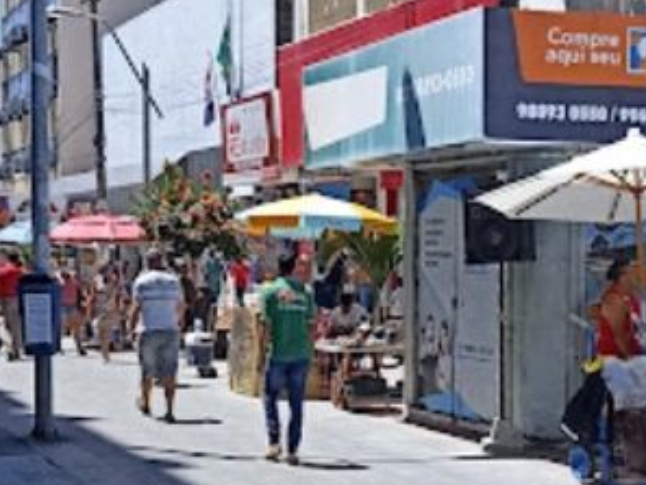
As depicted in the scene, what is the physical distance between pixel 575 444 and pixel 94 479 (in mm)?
3740

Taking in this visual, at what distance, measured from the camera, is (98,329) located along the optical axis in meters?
27.4

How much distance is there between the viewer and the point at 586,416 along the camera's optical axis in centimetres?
1312

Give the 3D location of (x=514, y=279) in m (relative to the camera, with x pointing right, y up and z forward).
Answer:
(1.64, -0.32, 14.89)

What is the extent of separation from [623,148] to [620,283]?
101cm

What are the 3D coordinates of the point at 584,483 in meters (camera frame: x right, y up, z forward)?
(1.98, -1.84, 13.16)

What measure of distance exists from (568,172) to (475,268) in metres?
2.83

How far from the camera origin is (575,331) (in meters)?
14.6

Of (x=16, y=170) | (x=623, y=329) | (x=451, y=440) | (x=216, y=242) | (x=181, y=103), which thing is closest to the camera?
(x=623, y=329)

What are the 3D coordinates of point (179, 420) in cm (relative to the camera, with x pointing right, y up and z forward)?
(-147, -183, 1740)

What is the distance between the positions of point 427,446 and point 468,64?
3596 millimetres

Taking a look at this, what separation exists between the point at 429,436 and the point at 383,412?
2.13 m

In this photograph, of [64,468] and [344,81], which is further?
[344,81]

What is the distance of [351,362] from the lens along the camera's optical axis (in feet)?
61.9

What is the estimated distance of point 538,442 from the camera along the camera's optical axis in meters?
14.9

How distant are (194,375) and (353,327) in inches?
135

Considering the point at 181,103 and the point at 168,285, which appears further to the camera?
the point at 181,103

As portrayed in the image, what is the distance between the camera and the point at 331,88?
17566 millimetres

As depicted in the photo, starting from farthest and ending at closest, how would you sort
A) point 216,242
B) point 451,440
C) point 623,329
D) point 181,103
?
point 181,103 → point 216,242 → point 451,440 → point 623,329

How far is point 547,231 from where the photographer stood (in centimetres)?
1470

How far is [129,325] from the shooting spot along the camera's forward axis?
2943cm

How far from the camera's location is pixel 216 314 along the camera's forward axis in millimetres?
26506

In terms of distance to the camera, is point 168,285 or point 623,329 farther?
point 168,285
